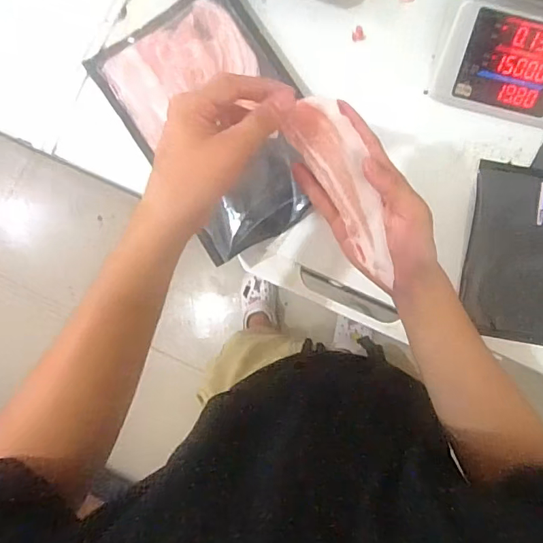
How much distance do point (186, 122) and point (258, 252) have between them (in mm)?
230

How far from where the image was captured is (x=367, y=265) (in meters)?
0.421

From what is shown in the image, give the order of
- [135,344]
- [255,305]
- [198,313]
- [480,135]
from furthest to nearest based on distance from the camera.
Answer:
1. [198,313]
2. [255,305]
3. [480,135]
4. [135,344]

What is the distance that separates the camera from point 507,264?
52.3cm

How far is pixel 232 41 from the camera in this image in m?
0.558

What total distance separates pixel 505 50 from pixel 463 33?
0.051 m

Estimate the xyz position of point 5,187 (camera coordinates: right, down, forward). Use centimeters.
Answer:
(-91.4, -30.5, 183.2)

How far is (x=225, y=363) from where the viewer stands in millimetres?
748

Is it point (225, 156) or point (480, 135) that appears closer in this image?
point (225, 156)

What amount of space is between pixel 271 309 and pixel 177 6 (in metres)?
1.045

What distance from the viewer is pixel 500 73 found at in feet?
1.586

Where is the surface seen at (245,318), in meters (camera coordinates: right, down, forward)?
(-0.069, 0.142, 1.521)

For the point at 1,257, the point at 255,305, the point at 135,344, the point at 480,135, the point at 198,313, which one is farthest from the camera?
the point at 1,257

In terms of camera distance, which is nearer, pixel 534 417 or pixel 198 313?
pixel 534 417

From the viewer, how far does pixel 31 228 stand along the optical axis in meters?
1.862

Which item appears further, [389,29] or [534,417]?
[389,29]

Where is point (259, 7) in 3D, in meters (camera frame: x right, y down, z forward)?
(-0.013, -0.326, 0.571)

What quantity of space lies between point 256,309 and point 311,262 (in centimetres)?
95.4

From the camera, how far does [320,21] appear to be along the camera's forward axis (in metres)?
0.557

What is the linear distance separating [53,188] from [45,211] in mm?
91

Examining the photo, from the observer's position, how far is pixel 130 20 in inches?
23.41

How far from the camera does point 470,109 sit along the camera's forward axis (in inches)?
20.38

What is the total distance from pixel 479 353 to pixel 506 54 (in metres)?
0.326
